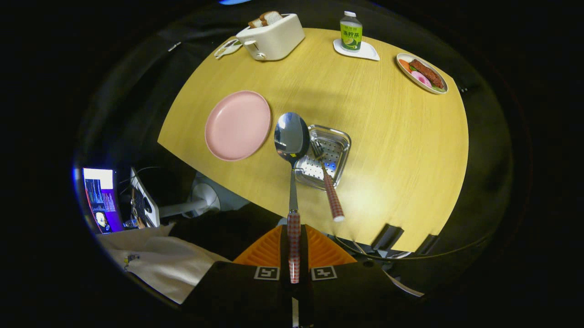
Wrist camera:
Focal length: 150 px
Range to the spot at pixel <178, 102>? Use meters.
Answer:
approximately 0.424 m
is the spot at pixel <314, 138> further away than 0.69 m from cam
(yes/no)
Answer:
no
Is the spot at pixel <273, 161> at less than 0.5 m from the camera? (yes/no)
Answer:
yes
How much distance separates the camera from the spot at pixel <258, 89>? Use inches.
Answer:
approximately 13.6 in
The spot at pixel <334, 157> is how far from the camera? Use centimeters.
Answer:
approximately 28.7 cm
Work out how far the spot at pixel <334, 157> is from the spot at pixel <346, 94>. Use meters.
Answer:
approximately 0.184 m
